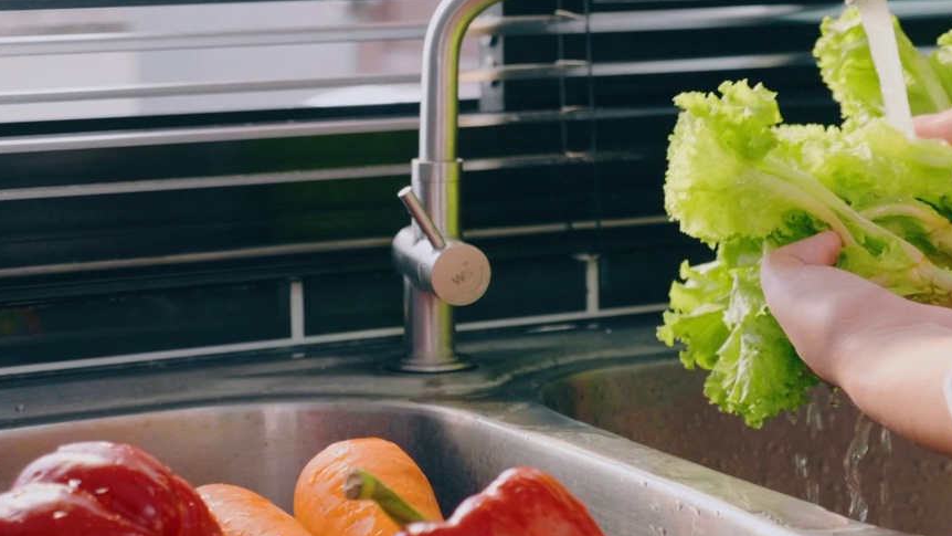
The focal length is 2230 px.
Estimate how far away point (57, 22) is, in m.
1.291
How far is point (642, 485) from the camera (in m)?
1.044
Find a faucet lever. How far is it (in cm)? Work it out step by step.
Pixel: (440, 258)
Opposite edges: (399, 191), (478, 300)
Size in the image = √((478 - 399)² + (300 - 191)²) = 135 px
True size ≈ 7.2 cm
Depth = focal length · true size / size in the image = 2230 · 7.2 / 135 = 118.9 cm
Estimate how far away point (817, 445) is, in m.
1.322
